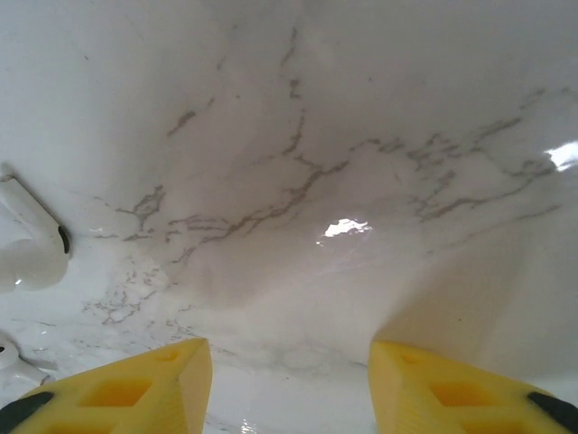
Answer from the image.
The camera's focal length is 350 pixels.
### State how much farther from the camera the surface at (88,213) is than the surface at (105,391).
1.0 inches

### State how much farther from the camera the surface at (82,214) is than the surface at (227,85).
1. 0.6 inches
2. 0.3 inches
3. 0.1 inches
4. 1.2 inches
4

### Please tell me the depth of the surface at (51,81) as seen from the camera.
1. 5.9 inches
2. 2.9 inches
2

### what depth is the surface at (193,219) at
1. 6.3 inches
2. 12.1 inches
3. 3.3 inches
4. 1.7 inches
3

### Does the gap between the lens and the surface at (438,248) exceed 1 inch?
1. Yes
2. No
1

### Not the pixel distance, the real one: how far is the surface at (51,81) from the surface at (227,85)?
1. 1.6 inches
2. 0.9 inches
1

